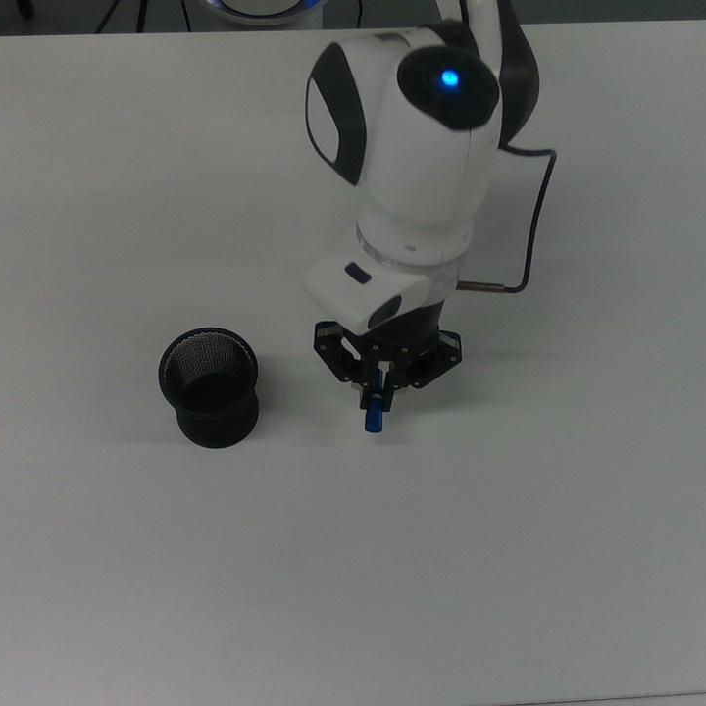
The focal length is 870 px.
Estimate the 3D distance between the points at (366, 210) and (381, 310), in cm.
7.4
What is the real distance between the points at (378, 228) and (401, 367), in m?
0.176
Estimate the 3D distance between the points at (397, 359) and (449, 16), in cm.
28.2
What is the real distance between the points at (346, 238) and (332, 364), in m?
0.151
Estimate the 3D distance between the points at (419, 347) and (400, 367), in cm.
2.6
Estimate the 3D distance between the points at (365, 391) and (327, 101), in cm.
29.0
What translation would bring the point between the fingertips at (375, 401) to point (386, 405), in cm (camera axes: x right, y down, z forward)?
1.0, 0.3, -1.5
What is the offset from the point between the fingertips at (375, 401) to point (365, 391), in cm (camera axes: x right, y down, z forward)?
-1.0, -1.1, -2.8
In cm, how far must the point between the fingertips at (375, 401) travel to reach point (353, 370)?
6.0
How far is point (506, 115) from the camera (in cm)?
66.3
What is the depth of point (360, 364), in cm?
80.2
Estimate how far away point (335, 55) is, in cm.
62.9
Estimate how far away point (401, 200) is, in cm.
59.1
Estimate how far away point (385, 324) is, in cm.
69.6
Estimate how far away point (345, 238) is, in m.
0.661
